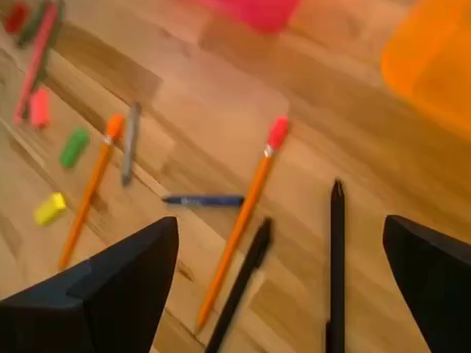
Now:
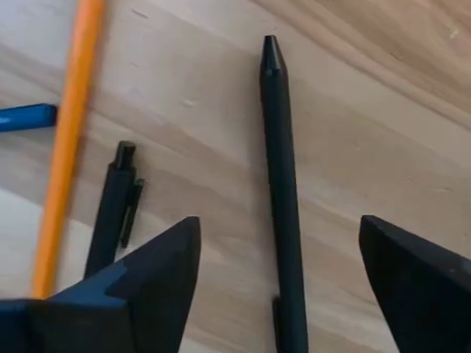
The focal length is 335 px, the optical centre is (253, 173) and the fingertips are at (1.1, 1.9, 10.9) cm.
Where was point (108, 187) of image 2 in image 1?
[256, 237]
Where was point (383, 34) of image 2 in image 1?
[394, 182]
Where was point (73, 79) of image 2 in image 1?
[253, 189]
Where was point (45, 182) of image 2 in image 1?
[231, 230]
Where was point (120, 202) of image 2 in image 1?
[259, 245]
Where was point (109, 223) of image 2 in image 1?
[253, 254]
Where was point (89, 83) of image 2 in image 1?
[259, 191]
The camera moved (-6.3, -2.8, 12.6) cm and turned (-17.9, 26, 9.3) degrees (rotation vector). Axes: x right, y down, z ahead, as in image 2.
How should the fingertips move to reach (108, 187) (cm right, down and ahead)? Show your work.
Match in image 1: (256, 237)
Lens distortion: small
Corrected for the turn = (256, 237) rotated by (17.9, -26, -9.3) degrees = (96, 143)
Shift in y = 143 - 187 = -44 px
Pixels from centre = 143 - 173 = -30 px
Depth = (focal length * move down - pixels from centre * move ahead) / shift = (335 * (-2.8) - (-30) * 12.6) / (-44) = (-938 - (-378)) / (-44) = -560 / (-44) = 12.7 cm
Right of the camera = (x - centre x) * depth / focal length = (108 - 253) * 12.7 / 335 = -5.5 cm
Down from the camera = (y - centre y) * depth / focal length = (187 - 173) * 12.7 / 335 = 0.5 cm
Offset = (right, down, depth) - fingertips = (-5.5, 0.5, 12.7) - (1.1, 1.9, 10.9) = (-6.6, -1.4, 1.8) cm
Between the fingers? no
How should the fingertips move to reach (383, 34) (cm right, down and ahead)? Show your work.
Match in image 1: (394, 182)
Lens distortion: small
Corrected for the turn = (394, 182) rotated by (17.9, -26, -9.3) degrees = (228, 66)
Shift in x = 228 - 383 = -155 px
Pixels from centre = 228 - 253 = -25 px
Depth = (focal length * move right - pixels from centre * move ahead) / shift = (335 * (-6.3) - (-25) * 12.6) / (-155) = (-2110.5 - (-315)) / (-155) = -1795.5 / (-155) = 11.6 cm
Right of the camera = (x - centre x) * depth / focal length = (383 - 253) * 11.6 / 335 = 4.5 cm
Down from the camera = (y - centre y) * depth / focal length = (34 - 173) * 11.6 / 335 = -4.8 cm
Offset = (right, down, depth) - fingertips = (4.5, -4.8, 11.6) - (1.1, 1.9, 10.9) = (3.4, -6.7, 0.7) cm
Between the fingers? no
